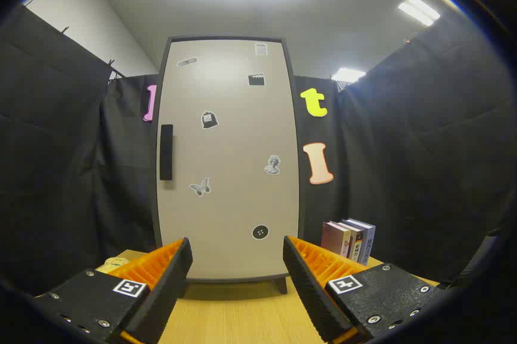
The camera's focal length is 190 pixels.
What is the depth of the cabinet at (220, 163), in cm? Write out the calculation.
Physical size ≈ 33.0 cm
Opposite edges: (157, 164), (298, 163)
Apparent size = √((298 − 157)² + (164 − 163)²) = 141 px
Depth = focal length × physical size / apparent size = 190 × 33.0 / 141 = 44.5 cm
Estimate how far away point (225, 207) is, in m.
0.43
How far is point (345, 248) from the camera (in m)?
0.49
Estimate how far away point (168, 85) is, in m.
0.45
